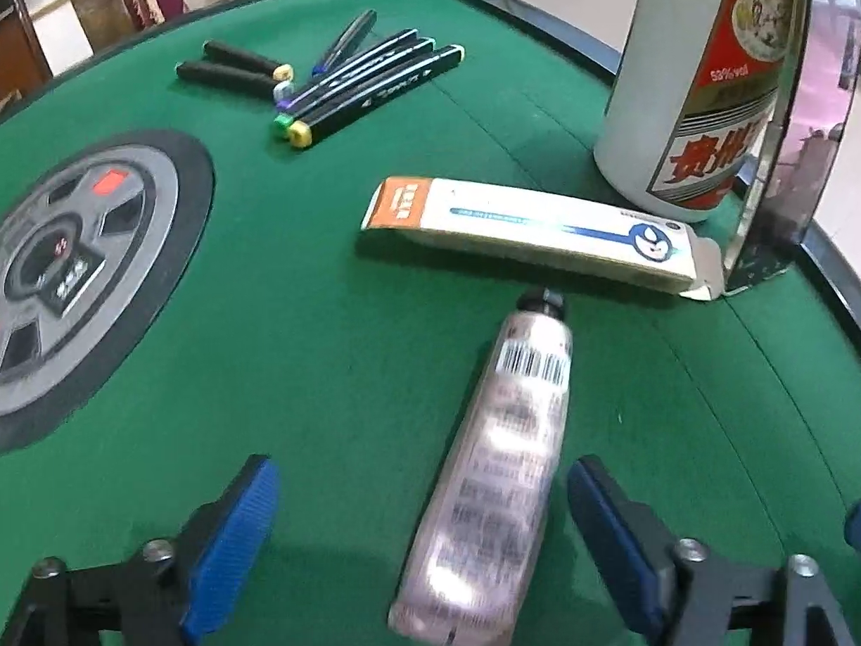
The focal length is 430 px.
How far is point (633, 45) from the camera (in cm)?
14.2
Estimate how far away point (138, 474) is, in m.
0.123
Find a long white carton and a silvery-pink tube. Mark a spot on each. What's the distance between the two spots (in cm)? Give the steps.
Long white carton: at (532, 229), depth ≈ 15.2 cm
Silvery-pink tube: at (489, 489), depth ≈ 11.7 cm
Difference in the image plane ≈ 8.6 cm
Depth difference = 15.2 − 11.7 = 3.5 cm
Distance = √(difference in the image plane² + depth difference²) = √(8.6² + 3.5²) = 9.3 cm
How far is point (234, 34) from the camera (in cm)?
32.2
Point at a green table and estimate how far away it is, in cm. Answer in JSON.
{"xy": [321, 362], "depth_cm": 14.6}
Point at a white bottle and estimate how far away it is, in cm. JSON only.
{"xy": [693, 74], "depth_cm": 12.2}
